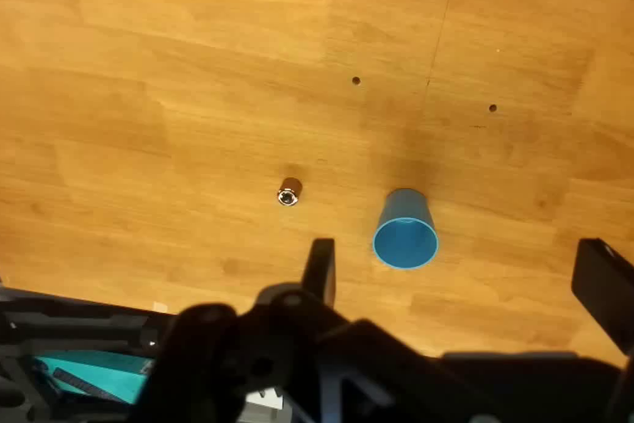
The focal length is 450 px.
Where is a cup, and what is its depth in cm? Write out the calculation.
Location: (404, 235)
Edges: (397, 268), (422, 194)
Apparent span = √((422 - 397)² + (268 - 194)²) = 78 px
Real span ≈ 9.9 cm
Depth = focal length × real span / apparent span = 450 × 9.9 / 78 = 57.1 cm
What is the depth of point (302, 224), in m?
0.628
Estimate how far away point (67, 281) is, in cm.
73.5
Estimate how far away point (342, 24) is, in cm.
47.8
